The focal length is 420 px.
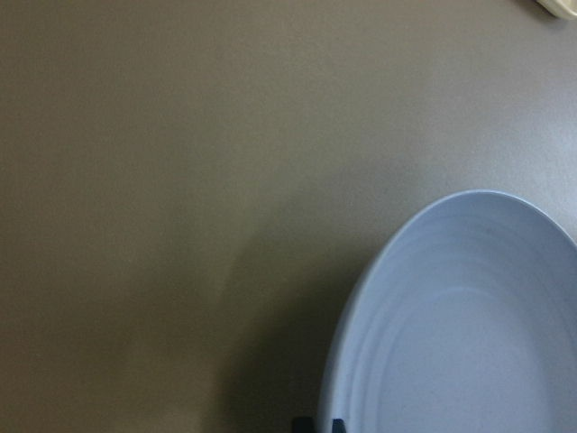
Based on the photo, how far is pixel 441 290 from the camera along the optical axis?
0.688ft

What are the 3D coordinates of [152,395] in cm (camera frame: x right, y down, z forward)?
(-5.1, 6.6, 15.8)

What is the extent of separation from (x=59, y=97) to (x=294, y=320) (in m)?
0.131

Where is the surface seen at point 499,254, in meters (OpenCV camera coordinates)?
(0.111, 0.019, 0.222)

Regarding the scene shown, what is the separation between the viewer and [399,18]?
253mm

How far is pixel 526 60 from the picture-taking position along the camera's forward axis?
1.031 feet

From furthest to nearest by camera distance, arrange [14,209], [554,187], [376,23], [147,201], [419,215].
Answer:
1. [554,187]
2. [376,23]
3. [419,215]
4. [147,201]
5. [14,209]

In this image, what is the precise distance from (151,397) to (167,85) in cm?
12.5

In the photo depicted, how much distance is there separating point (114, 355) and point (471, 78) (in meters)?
0.265

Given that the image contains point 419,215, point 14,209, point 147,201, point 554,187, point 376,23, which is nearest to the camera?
point 14,209

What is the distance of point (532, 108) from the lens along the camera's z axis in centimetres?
30.9

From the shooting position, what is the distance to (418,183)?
0.791ft

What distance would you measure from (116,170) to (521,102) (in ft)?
0.925

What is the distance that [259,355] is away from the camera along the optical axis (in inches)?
7.07

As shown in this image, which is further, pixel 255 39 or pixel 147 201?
pixel 255 39

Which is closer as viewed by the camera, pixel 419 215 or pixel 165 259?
pixel 165 259

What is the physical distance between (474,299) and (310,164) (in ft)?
0.367

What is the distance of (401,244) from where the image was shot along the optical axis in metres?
0.188

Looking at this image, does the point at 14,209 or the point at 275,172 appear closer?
the point at 14,209

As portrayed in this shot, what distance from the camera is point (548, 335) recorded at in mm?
237

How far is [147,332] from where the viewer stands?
16.0 cm

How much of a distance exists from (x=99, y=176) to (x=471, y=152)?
219mm

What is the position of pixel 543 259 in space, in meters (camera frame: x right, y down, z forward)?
(0.139, 0.022, 0.229)
